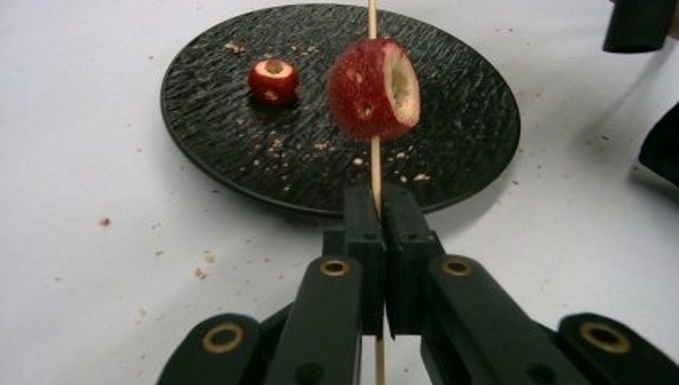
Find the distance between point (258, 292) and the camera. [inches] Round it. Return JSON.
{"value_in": 6}
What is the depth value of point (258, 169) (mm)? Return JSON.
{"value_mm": 165}
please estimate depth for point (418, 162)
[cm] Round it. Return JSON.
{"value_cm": 18}
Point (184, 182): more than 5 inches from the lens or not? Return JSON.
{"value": true}
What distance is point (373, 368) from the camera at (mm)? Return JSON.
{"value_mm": 129}
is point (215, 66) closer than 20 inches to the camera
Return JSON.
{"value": true}
